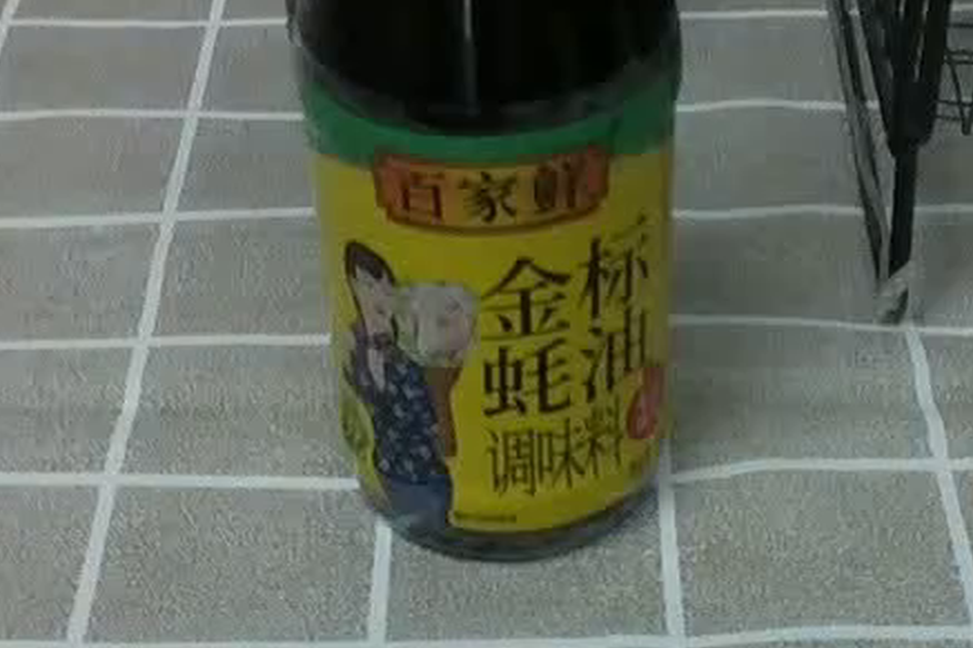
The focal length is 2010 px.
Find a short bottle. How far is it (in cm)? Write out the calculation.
Pixel: (490, 168)
Edge pixels: (303, 108), (675, 108)
Size in the image = 675 - 303 = 372 px
Real size ≈ 5.4 cm
Distance from the camera = focal length · real size / size in the image = 2010 · 5.4 / 372 = 29.2 cm
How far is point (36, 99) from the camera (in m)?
0.443
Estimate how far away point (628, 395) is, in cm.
32.3
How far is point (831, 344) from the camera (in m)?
0.379
